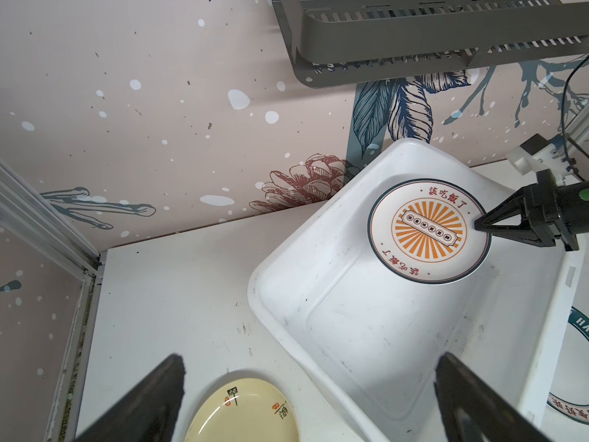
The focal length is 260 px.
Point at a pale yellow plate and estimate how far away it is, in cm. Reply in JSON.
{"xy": [245, 419], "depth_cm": 35.9}
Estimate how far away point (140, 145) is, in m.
0.405
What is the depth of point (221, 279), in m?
0.479
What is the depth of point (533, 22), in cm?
26.1
